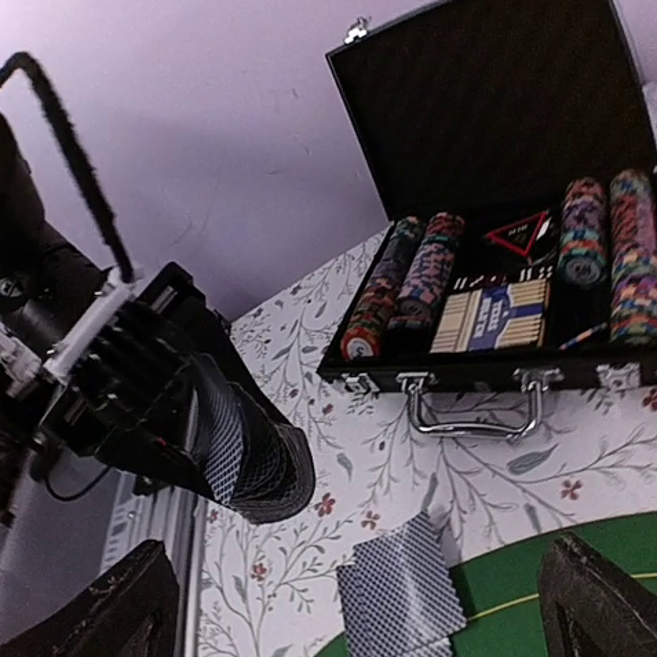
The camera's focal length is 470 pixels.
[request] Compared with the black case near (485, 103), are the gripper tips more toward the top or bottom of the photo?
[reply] bottom
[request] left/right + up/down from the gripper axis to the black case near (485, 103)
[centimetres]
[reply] right by 12.8, up by 11.0
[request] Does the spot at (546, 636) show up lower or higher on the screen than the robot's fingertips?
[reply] lower
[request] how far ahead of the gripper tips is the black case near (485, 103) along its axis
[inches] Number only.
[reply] 15.5
